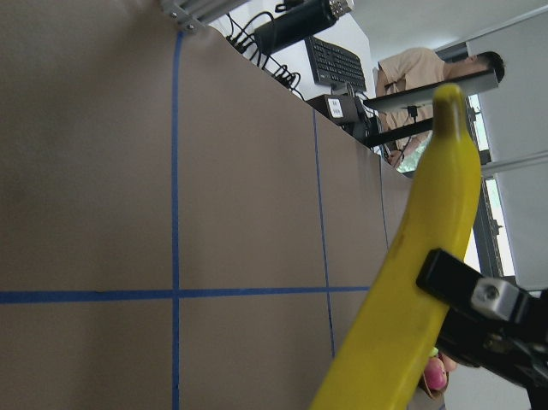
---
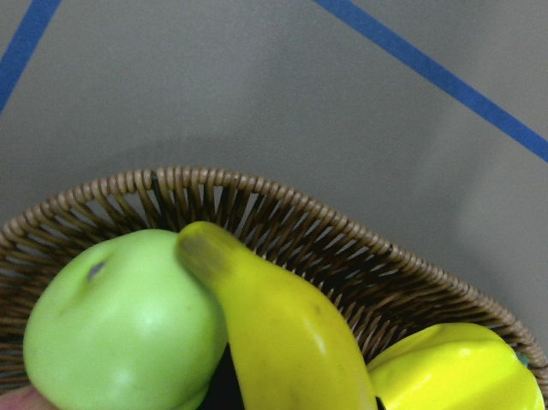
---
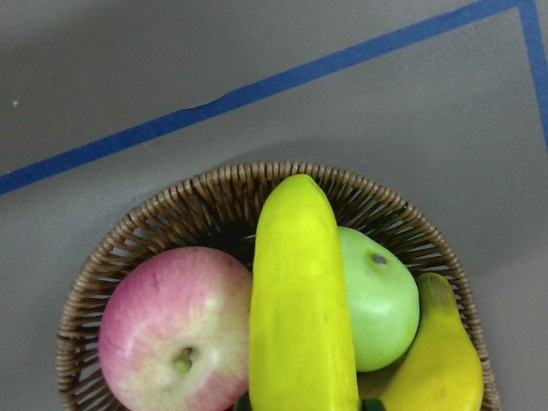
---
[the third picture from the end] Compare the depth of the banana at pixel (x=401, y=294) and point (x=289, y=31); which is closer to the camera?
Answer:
the banana at pixel (x=401, y=294)
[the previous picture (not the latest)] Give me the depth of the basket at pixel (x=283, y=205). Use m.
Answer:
0.164 m
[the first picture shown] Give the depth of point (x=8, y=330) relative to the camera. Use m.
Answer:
0.317 m
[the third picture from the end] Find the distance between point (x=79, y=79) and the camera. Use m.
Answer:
0.410 m
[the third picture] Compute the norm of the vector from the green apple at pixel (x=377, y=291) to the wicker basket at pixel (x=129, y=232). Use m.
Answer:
0.124 m
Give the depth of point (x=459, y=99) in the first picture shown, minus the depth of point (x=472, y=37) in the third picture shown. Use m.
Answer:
-0.043 m
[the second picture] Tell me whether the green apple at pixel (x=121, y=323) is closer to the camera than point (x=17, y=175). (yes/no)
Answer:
yes
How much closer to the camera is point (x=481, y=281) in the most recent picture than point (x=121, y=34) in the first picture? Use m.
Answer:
0.206 m
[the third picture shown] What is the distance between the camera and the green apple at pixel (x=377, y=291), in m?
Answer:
0.182 m
